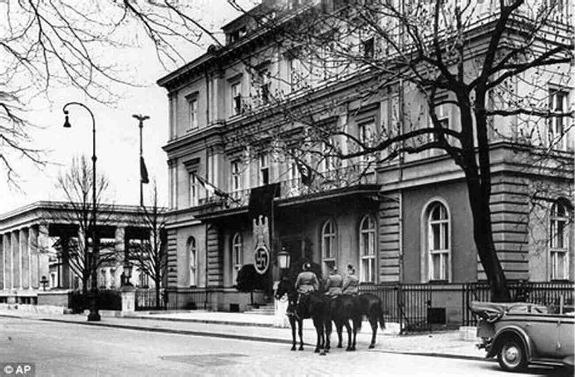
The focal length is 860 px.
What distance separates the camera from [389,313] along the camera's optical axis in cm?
1923

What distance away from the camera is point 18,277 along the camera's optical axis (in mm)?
12938

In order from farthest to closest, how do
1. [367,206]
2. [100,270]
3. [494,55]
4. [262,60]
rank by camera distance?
[100,270], [367,206], [494,55], [262,60]

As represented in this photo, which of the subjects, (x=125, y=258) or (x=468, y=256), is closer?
(x=468, y=256)

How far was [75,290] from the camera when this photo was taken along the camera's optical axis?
35.1 metres

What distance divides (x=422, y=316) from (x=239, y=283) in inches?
187

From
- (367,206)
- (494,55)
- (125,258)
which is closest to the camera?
(494,55)

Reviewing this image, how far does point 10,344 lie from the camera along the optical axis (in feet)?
50.4

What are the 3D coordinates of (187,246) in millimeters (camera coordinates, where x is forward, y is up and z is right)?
(26734, -1818, -3131)

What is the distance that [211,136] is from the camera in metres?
18.5

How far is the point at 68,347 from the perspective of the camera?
15.6 m

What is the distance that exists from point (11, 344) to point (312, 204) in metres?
6.36

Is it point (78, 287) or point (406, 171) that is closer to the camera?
point (406, 171)

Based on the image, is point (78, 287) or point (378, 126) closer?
point (378, 126)

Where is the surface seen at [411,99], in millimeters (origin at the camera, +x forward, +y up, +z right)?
(21266, 2205, 3073)

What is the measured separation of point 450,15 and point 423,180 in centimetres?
814

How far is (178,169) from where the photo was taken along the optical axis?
19.1 metres

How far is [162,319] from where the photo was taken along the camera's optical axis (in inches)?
1035

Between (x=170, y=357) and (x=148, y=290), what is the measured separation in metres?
19.7

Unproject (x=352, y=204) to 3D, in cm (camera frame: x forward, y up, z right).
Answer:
(1733, -33, 131)

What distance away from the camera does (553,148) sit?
47.1 feet

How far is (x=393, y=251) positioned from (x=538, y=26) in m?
9.29

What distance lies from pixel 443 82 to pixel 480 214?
7.86ft
